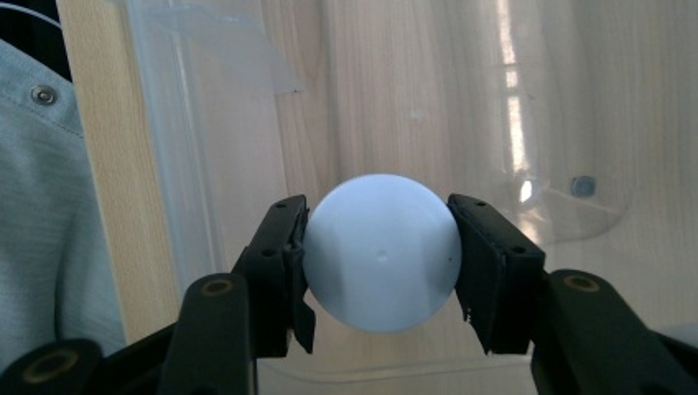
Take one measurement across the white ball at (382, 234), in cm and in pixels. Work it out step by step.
Actual size ≈ 3.9 cm
Edges: (382, 175), (382, 331)
Size in the image = 331 − 175 = 156 px
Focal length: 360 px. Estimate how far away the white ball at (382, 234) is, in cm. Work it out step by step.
Depth = focal length × actual size ÷ size in the image = 360 × 3.9 ÷ 156 = 9.0 cm
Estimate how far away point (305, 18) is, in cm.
17.1
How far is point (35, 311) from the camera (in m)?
0.22
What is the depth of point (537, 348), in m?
0.07
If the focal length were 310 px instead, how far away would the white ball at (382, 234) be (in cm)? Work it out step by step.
Depth = focal length × actual size ÷ size in the image = 310 × 3.9 ÷ 156 = 7.8 cm
